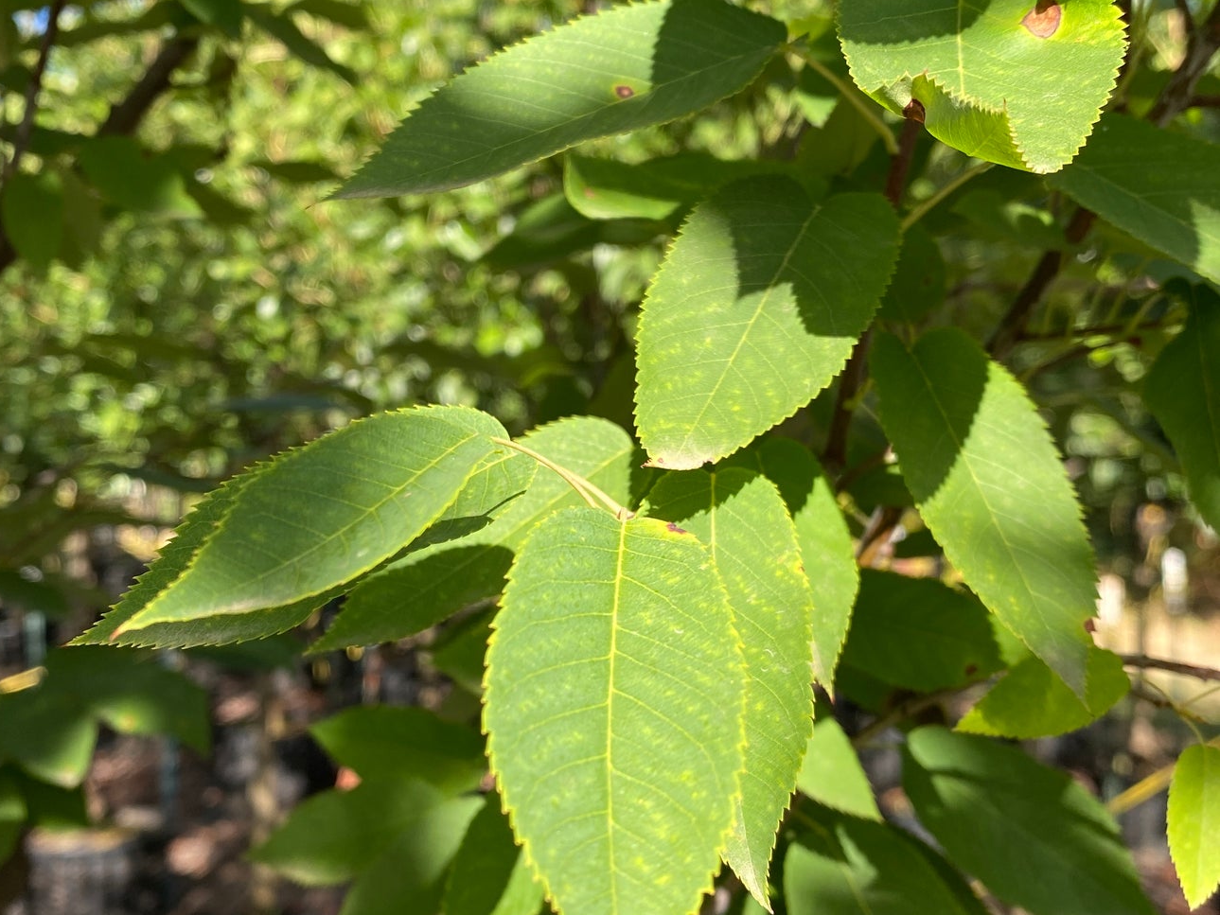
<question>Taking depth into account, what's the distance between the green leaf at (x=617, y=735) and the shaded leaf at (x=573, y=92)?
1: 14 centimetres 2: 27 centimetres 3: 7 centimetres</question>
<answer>1</answer>
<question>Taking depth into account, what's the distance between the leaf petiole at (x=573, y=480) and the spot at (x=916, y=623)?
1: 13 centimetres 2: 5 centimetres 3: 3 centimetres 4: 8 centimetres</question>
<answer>1</answer>
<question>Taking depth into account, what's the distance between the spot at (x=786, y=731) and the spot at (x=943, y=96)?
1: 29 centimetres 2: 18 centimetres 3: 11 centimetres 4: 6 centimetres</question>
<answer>3</answer>
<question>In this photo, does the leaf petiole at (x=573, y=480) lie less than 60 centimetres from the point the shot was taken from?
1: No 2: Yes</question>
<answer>2</answer>
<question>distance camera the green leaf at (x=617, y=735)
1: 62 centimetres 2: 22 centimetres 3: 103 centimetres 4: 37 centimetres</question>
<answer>2</answer>
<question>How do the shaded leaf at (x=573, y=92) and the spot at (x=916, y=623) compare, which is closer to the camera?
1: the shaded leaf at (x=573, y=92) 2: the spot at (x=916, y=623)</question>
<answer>1</answer>
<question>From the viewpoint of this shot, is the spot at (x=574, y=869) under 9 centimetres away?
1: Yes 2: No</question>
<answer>2</answer>
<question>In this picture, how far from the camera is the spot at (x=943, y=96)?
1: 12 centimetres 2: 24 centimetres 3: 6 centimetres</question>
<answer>2</answer>
